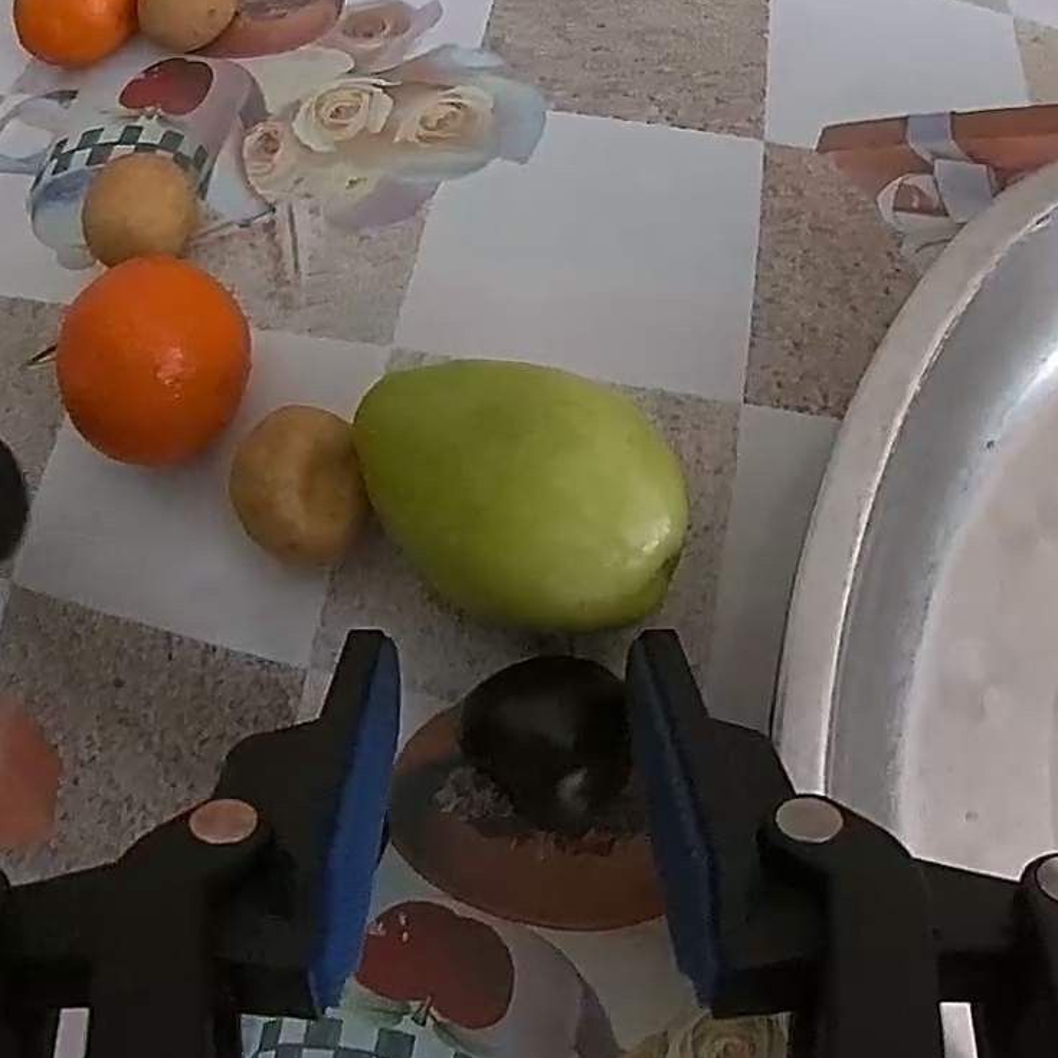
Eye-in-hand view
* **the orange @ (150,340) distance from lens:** 13.6 centimeters
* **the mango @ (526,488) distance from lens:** 11.9 centimeters
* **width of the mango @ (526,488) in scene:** 4.8 centimeters
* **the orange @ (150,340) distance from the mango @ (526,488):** 6.7 centimeters
